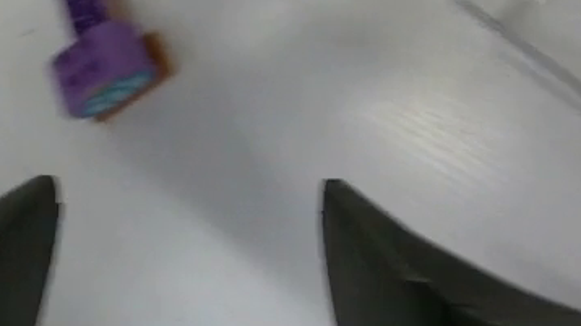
Operator: Suppose you trimmed away the left half of the picture. Would most of the purple studded brick at (109, 52) remain?
Robot: no
Operator: I want a half-size crop that excludes the purple studded brick at (109, 52). Which half do I discard, left or right?
Robot: left
